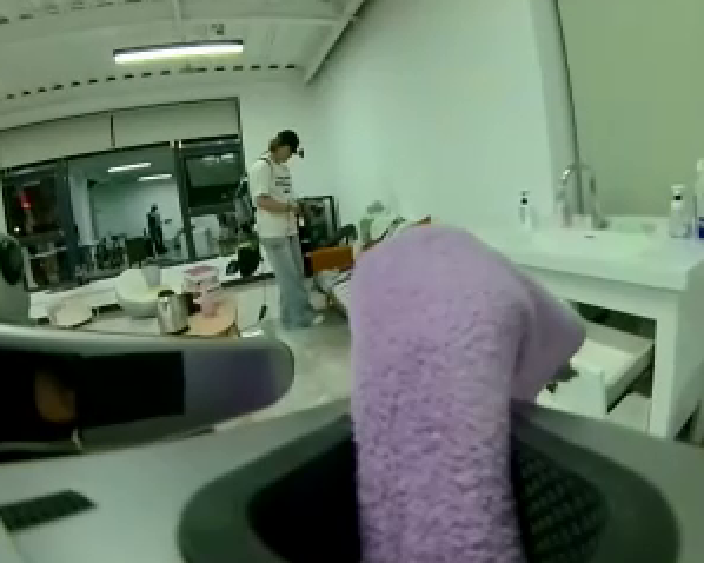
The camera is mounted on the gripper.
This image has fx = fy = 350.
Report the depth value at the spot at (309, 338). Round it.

~2.8 meters

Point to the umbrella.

I'd need a view that shows the umbrella, and this one doesn't.

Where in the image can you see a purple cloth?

(436, 439)

